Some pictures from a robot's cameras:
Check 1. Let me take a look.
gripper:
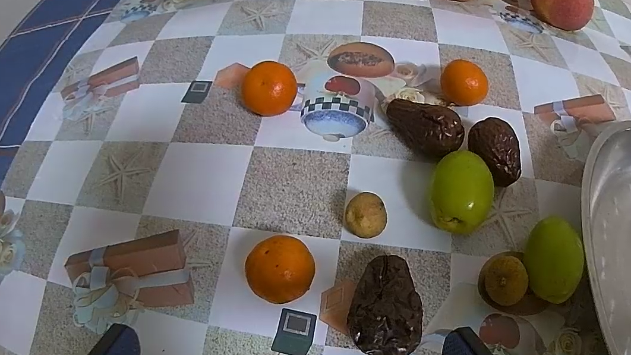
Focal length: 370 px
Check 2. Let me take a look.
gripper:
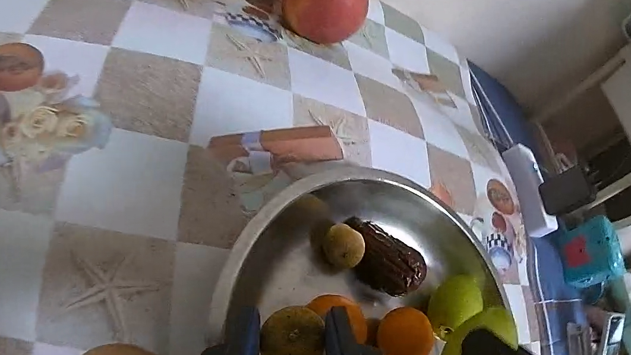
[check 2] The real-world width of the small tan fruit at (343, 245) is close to 0.026 m.
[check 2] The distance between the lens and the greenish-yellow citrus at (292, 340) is 0.120 m.
